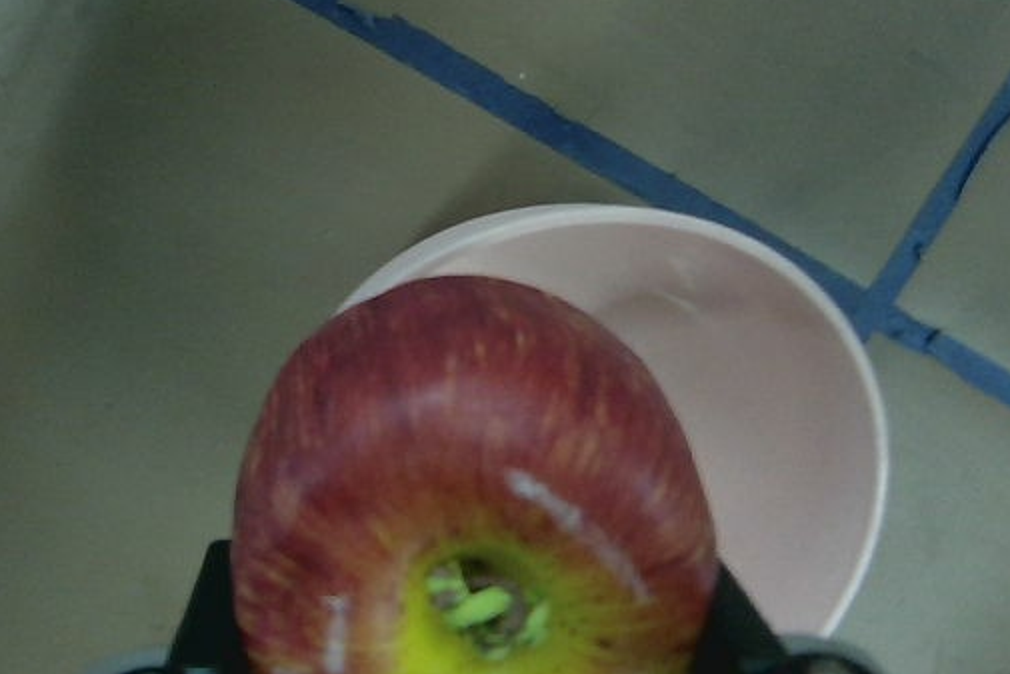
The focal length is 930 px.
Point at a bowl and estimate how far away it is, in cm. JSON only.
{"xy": [761, 365], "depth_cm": 24.0}
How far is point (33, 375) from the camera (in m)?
0.259
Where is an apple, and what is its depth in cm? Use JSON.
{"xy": [477, 525], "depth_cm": 12.1}
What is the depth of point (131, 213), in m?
0.250
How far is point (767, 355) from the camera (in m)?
0.236
